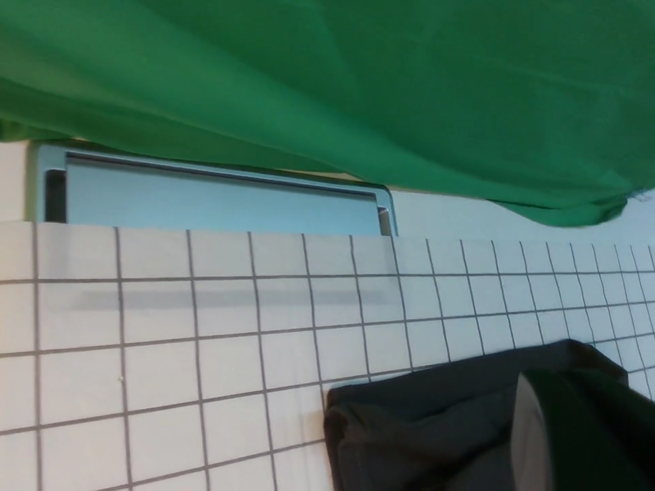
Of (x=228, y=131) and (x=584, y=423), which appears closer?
(x=584, y=423)

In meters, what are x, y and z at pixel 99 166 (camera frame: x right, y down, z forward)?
(-0.142, -0.050, 0.389)

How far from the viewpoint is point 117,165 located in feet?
1.299

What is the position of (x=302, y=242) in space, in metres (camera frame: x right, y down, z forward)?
(-0.019, -0.002, 0.469)

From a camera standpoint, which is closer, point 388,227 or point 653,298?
point 388,227

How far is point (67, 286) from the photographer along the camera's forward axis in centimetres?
35.7

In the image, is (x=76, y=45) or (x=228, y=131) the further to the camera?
(x=228, y=131)

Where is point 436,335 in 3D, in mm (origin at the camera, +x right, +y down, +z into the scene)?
(94, 78, 530)

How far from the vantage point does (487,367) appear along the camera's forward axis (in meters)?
0.547

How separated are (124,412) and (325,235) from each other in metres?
0.202

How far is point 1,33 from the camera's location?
276mm

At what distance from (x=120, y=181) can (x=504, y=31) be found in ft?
0.821

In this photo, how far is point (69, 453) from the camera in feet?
1.096

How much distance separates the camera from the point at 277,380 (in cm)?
42.3

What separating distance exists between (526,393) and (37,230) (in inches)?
12.65

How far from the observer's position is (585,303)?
0.686 meters

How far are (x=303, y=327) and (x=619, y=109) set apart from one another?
0.301m

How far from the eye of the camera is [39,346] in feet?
1.115

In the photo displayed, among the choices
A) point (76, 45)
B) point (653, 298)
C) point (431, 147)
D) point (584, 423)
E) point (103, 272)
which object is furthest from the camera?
point (653, 298)

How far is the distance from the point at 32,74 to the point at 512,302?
465mm

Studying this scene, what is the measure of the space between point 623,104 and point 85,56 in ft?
1.277

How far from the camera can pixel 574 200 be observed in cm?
69.1

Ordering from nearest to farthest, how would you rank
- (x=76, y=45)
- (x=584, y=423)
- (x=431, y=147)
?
(x=584, y=423) < (x=76, y=45) < (x=431, y=147)
